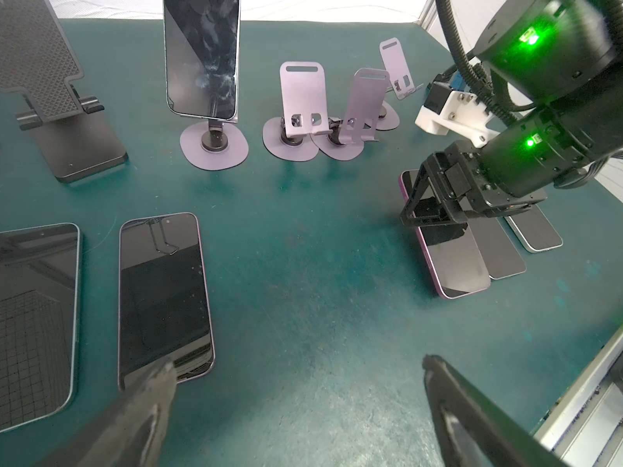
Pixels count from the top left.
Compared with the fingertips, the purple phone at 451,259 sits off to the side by eighteen centimetres to the right.
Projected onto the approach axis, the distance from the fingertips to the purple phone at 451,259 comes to twenty centimetres.
